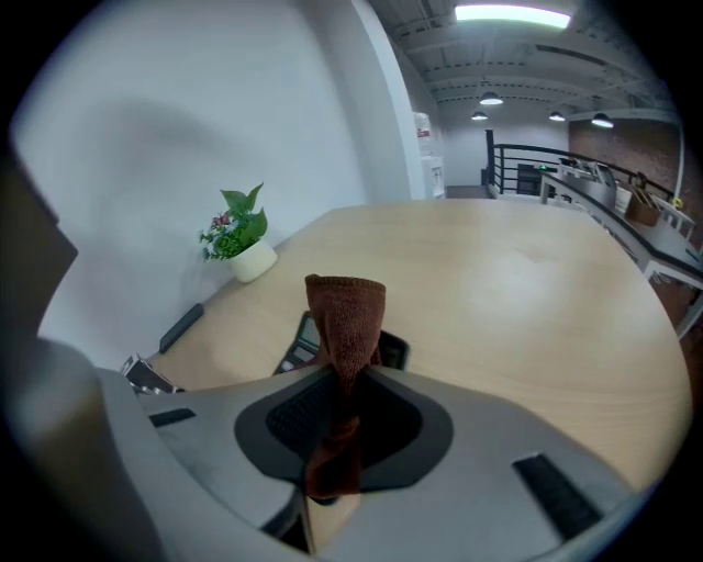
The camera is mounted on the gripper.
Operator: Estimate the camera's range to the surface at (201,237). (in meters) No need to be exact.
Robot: 0.32 m.
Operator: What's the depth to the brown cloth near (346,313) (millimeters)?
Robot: 98 mm.
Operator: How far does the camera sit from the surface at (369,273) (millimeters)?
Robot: 285 mm.
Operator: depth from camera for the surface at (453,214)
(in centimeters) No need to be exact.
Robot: 38 cm.
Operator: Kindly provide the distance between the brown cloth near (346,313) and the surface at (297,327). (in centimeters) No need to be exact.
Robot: 16 cm.
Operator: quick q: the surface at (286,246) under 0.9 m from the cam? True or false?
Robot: True.
